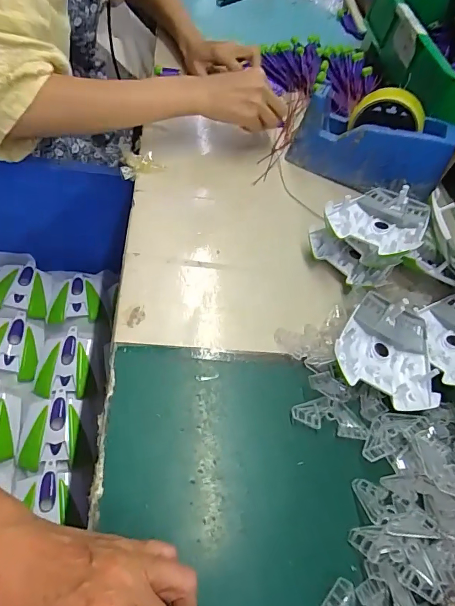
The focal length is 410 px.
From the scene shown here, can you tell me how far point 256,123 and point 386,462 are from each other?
1.430 ft

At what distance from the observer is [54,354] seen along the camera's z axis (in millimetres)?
614

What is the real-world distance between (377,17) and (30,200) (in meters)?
0.691

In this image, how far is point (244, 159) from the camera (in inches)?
22.81

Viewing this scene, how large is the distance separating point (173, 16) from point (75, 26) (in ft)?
0.940

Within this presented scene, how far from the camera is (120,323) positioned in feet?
1.283

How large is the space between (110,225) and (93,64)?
253mm

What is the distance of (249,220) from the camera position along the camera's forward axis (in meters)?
0.514

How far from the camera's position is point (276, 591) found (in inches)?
11.45

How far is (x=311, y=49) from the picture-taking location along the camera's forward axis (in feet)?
2.337

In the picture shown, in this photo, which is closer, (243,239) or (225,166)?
(243,239)

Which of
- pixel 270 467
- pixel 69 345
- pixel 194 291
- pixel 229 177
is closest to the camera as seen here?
pixel 270 467

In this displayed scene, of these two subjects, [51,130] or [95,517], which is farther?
[51,130]

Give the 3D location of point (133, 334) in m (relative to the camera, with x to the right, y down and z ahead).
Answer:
(-0.088, 0.030, 0.386)

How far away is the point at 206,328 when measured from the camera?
1.327 feet

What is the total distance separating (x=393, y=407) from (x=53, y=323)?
516 mm

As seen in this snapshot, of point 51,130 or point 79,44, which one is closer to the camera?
point 51,130

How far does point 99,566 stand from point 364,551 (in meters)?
0.196

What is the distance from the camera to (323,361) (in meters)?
0.397

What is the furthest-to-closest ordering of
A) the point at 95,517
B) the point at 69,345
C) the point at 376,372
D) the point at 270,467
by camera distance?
the point at 69,345, the point at 376,372, the point at 270,467, the point at 95,517

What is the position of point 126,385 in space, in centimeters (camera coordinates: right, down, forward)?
(-8.8, 7.1, 35.7)

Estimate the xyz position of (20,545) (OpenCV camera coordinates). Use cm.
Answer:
(-11.8, 13.8, 23.3)

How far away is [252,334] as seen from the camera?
1.344 feet
